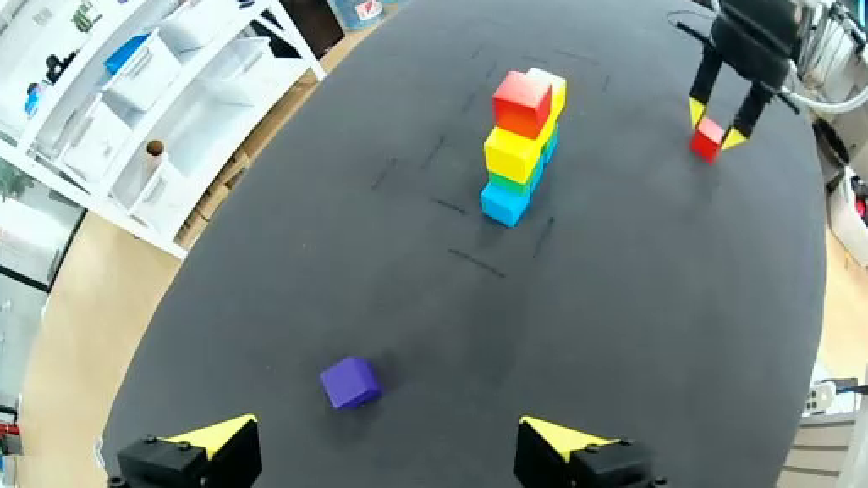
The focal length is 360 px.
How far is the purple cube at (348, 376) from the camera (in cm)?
27.2
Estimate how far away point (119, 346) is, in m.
1.513
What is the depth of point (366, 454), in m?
0.264
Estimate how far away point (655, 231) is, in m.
0.239
